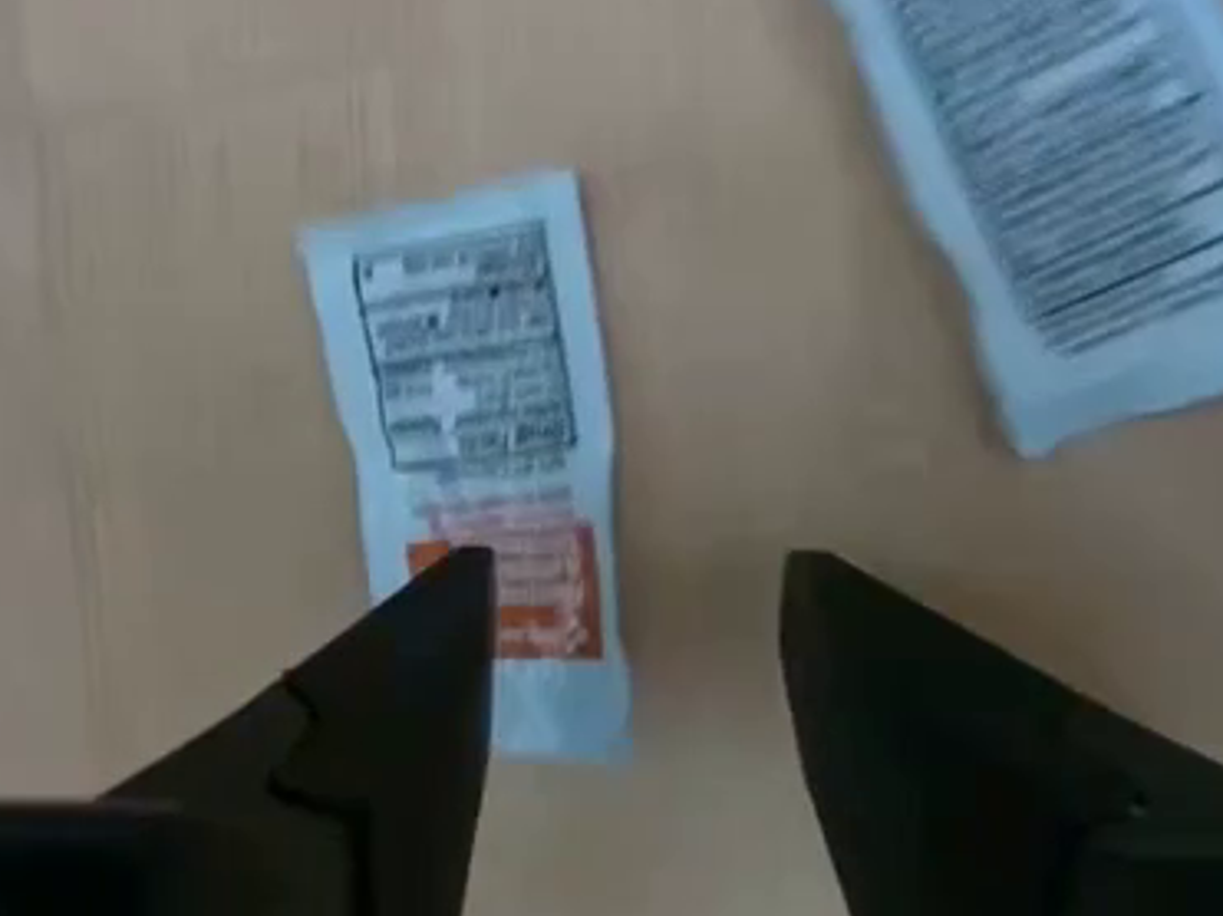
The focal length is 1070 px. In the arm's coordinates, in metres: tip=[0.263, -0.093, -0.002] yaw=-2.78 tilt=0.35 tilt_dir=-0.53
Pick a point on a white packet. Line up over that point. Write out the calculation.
White packet: pixel (453, 294)
Where the gripper would land: (623, 579)
Offset right in the image ≈ -0.020 m
Offset up in the image ≈ 0.032 m
Image right, in the arm's axes = (cos(yaw), sin(yaw)) = (cos(-2.78), sin(-2.78)) = (-0.935, -0.354)
Image up, in the arm's axes = (-sin(yaw), cos(yaw)) = (0.354, -0.935)
Move = offset right × image right + offset up × image up = -0.020 × (-0.935, -0.354) + 0.032 × (0.354, -0.935) = (0.030, -0.023) m
Goal = tip + move = (0.263, -0.093) + (0.030, -0.023) = (0.293, -0.116) m
Distance to move = √(0.030² + (-0.023)²) = 0.038 m
Lined up before moving (within 0.02 m)? 0.038 ≥ 0.02, so no
